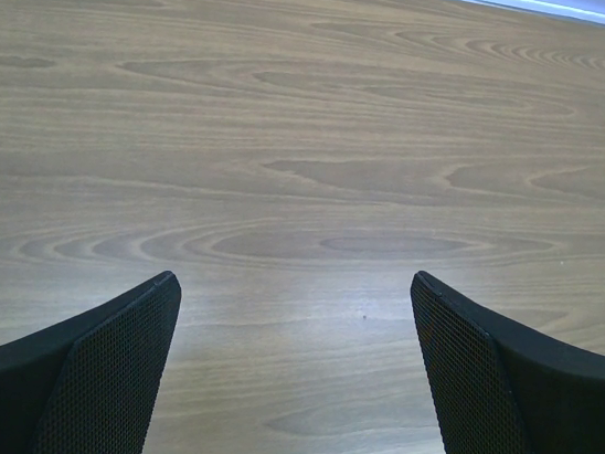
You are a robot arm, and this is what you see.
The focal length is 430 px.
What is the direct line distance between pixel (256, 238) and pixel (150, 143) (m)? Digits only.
0.124
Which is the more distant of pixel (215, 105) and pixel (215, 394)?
pixel (215, 105)
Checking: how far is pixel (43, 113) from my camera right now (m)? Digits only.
0.361
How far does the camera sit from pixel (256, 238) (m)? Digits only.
0.378
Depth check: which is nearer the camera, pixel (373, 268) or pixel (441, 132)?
pixel (373, 268)
